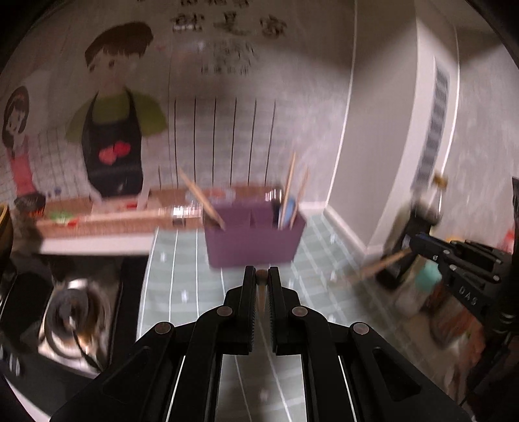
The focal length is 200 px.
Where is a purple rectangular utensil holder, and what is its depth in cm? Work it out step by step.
Pixel: (249, 239)
Edges: (205, 237), (303, 230)
Size in pixels = √((303 - 205)² + (237 - 230)²) = 98 px
Real size ≈ 17.8 cm
Depth = focal length × real size / size in pixels = 200 × 17.8 / 98 = 36.3 cm
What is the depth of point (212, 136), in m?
0.377
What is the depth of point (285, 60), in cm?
31.2
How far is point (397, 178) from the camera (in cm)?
29.8
